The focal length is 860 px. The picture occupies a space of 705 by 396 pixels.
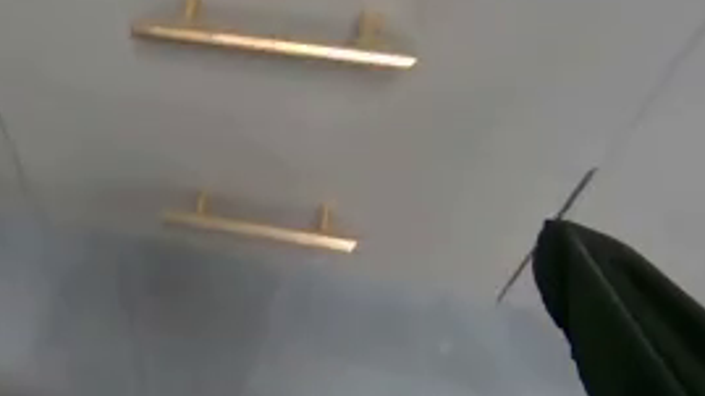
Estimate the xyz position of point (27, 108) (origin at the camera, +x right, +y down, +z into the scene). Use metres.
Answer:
(-0.243, -0.069, 0.615)

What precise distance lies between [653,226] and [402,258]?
196mm

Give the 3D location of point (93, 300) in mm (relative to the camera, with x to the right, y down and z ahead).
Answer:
(-264, 105, 842)

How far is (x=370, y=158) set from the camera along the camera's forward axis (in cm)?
63.9

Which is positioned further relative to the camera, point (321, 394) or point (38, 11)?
point (321, 394)

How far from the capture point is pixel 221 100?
0.586m

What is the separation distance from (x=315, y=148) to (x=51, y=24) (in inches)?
8.19

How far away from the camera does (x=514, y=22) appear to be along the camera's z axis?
1.658 feet

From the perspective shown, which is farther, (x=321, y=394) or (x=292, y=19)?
(x=321, y=394)

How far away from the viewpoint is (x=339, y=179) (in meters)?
0.668

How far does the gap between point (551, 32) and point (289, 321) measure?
441 mm

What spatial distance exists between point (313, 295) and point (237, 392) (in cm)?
12.8

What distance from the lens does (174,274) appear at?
2.846ft

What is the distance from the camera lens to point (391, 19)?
1.669 feet

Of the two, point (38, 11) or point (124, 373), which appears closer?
point (38, 11)

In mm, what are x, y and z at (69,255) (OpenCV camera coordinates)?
(-296, 60, 860)

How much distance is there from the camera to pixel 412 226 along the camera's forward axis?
72.5cm

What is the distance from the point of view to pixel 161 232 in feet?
2.557

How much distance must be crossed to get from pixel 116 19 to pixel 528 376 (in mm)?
547

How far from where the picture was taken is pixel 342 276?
891 millimetres

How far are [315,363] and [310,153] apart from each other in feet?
0.929
